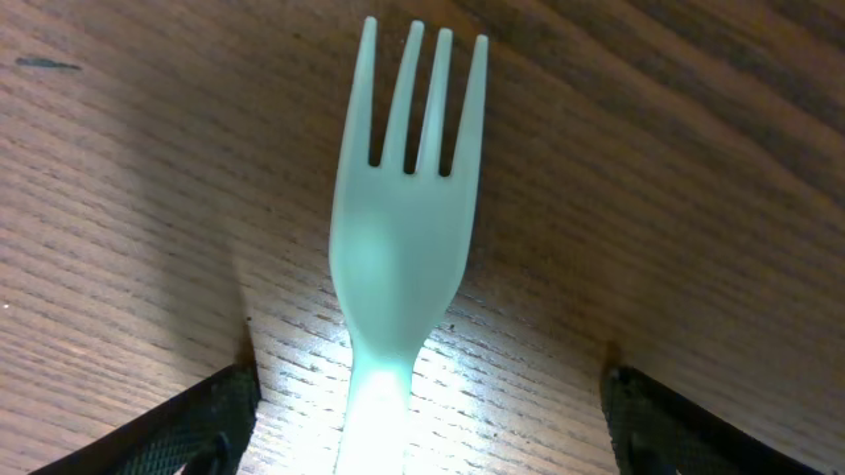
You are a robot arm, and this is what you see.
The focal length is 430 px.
Query: Which horizontal and vertical shift centers the end effector on the fork? (Unit: millimetres)
Result: left by 3, up by 41
